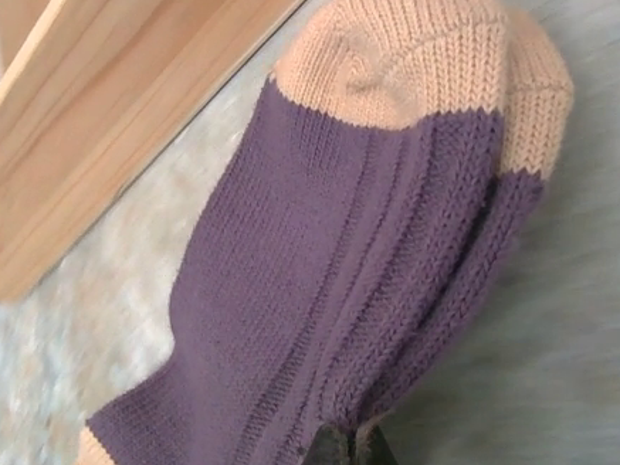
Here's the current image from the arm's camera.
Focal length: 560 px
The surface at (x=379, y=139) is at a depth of 0.103 m.
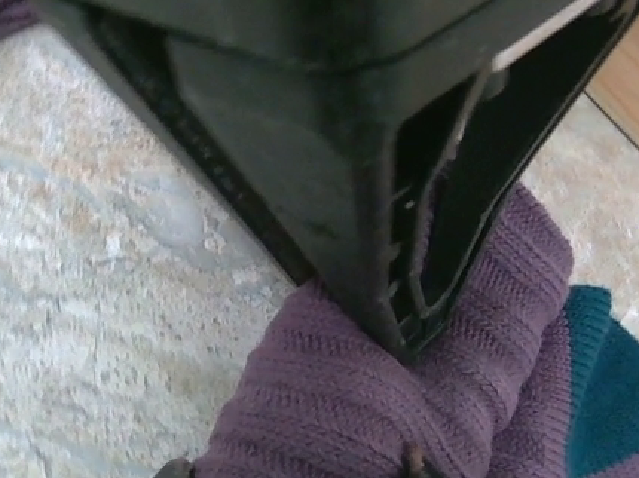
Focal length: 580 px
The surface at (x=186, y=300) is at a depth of 0.123 m.
